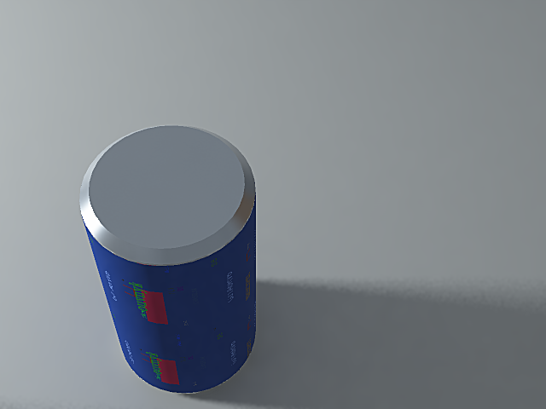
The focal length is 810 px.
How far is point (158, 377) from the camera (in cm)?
36.7
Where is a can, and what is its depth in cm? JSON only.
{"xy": [176, 253], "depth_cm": 28.6}
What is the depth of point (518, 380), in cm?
38.9
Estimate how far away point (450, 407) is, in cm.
38.1
